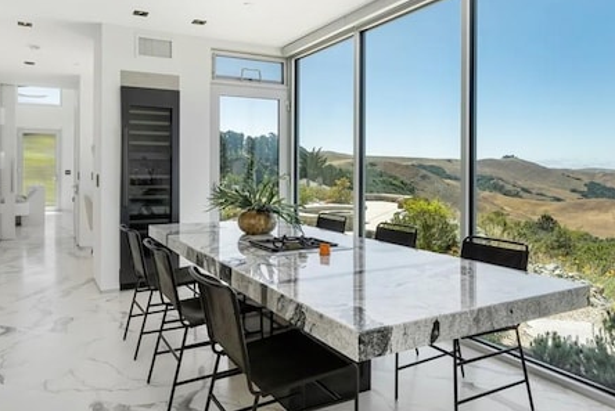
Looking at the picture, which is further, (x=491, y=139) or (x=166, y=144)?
(x=166, y=144)

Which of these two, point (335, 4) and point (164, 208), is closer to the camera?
point (335, 4)

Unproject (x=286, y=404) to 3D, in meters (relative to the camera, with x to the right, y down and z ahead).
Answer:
(-0.11, 1.00, 2.56)

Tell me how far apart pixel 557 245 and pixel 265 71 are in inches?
161

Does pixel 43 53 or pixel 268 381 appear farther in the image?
pixel 43 53

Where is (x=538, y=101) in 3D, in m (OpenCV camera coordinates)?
(1.49, -0.67, 3.18)

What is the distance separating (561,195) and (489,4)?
1.45m

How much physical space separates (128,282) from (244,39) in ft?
9.70

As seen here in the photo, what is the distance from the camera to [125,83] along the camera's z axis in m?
5.05

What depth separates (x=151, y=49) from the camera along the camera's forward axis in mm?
5179

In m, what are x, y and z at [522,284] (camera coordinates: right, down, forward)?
(0.87, 0.32, 2.03)

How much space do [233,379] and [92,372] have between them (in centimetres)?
88

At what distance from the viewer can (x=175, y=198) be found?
5.38m

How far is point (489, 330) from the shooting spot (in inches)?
68.8

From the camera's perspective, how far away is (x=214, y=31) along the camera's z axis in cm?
520

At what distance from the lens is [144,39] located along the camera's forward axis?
16.8ft

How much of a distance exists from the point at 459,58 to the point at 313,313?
109 inches

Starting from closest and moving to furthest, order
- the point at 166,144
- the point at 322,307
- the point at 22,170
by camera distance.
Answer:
1. the point at 322,307
2. the point at 166,144
3. the point at 22,170

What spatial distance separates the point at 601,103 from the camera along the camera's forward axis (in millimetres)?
2809

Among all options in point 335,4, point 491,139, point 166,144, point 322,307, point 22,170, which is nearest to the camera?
point 322,307

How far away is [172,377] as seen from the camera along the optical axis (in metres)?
3.03

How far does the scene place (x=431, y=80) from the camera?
4.01 m

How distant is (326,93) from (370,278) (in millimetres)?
3779
